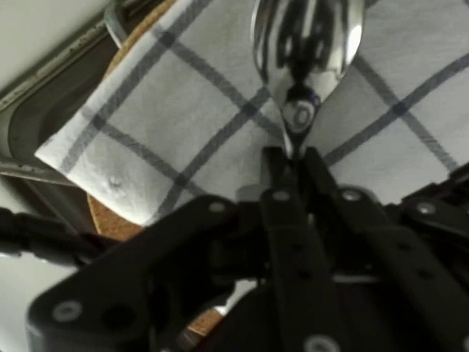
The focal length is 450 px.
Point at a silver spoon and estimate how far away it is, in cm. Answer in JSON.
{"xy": [311, 13], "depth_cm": 13.1}
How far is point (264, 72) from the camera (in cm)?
14.5
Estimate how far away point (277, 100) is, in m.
0.148
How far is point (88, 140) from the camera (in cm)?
16.3
